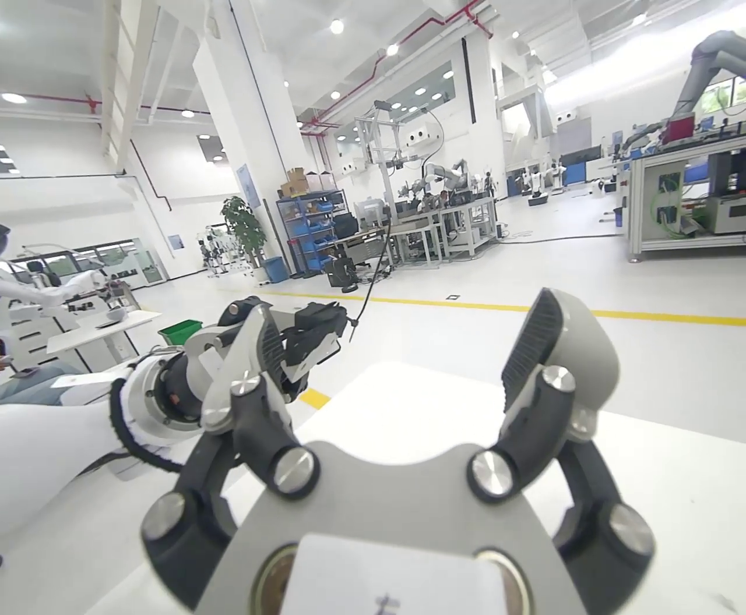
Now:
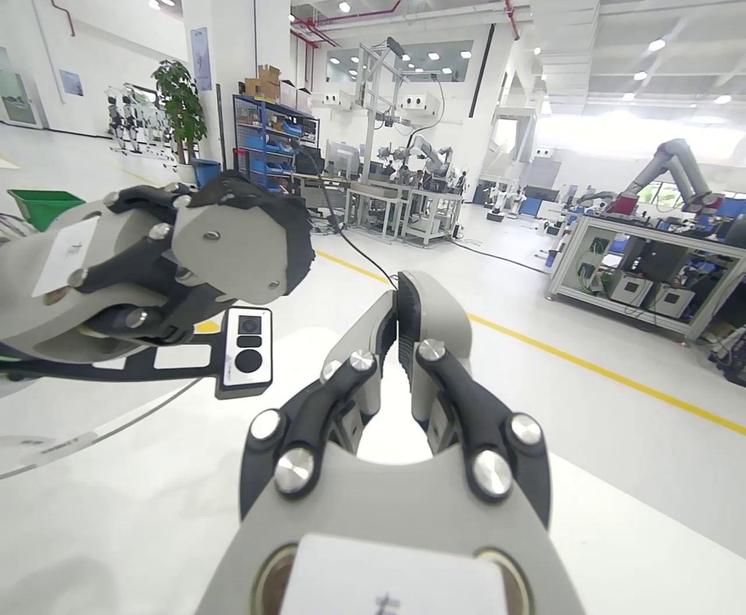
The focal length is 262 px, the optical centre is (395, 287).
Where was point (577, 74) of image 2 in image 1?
[568, 32]
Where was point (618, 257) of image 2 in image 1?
[704, 184]
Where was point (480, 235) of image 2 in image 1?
[527, 224]
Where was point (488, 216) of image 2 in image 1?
[530, 203]
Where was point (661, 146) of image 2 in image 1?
[695, 51]
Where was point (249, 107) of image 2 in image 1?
[289, 205]
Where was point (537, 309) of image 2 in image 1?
[623, 277]
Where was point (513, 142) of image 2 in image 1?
[527, 123]
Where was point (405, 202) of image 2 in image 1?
[439, 225]
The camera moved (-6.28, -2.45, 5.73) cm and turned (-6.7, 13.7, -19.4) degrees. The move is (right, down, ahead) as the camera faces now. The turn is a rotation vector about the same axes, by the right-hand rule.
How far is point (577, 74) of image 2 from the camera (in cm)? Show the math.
Match in image 1: (568, 32)
Lens distortion: small
With the camera's turn undone = (568, 32) rotated by (6.7, -13.7, 19.4) degrees = (574, 75)
Parallax in x = 574 - 577 = -3 px, too small to triangulate
Depth by eye: about 496.4 cm
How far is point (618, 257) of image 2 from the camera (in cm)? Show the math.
Match in image 1: (704, 184)
Lens distortion: small
With the camera's turn undone = (704, 184) rotated by (6.7, -13.7, 19.4) degrees = (608, 255)
Parallax in x = 608 - 618 = -10 px
Pixels from centre = 608 - 395 = 213 px
Depth = (focal length * move right - pixels from centre * move ahead) / parallax = (262 * (-6.28) - 213 * 5.73) / (-10) = (-1645.36 - 1220.49) / (-10) = -2865.85 / (-10) = 286.6 cm
